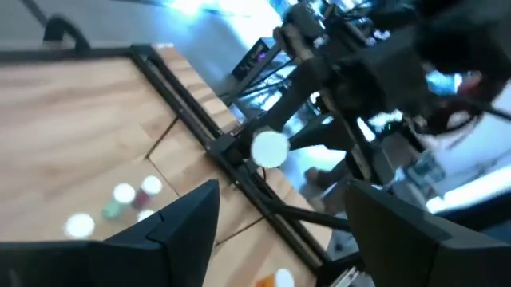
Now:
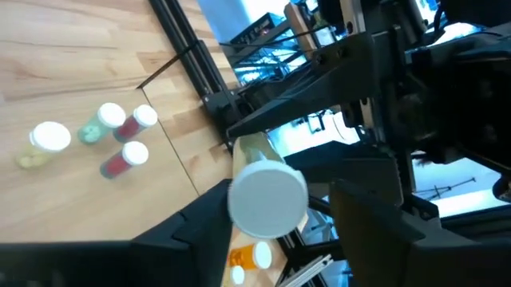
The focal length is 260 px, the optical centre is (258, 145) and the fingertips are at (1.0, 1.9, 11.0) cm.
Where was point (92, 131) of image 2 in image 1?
[112, 208]
